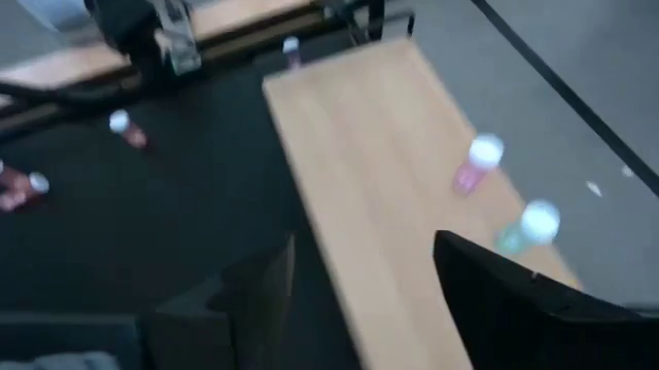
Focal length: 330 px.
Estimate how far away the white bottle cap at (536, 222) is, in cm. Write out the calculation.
True size ≈ 3.0 cm
Opposite edges: (520, 222), (559, 222)
Size in pixels = 559 - 520 = 39 px
Depth = focal length * true size / size in pixels = 330 * 3.0 / 39 = 25.4 cm
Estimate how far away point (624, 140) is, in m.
1.464
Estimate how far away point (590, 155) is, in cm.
144.0
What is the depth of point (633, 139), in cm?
146.2
